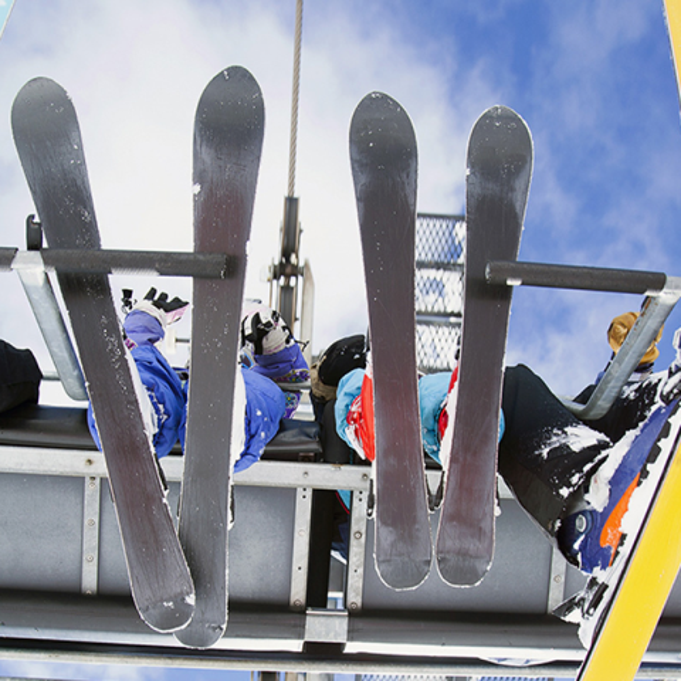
| the metal footrest bar seen at (575, 277) / the ski seen at (219, 335) larger | the ski |
| point-to-point distance the metal footrest bar seen at (575, 277)–the ski seen at (219, 335) | 0.7m |
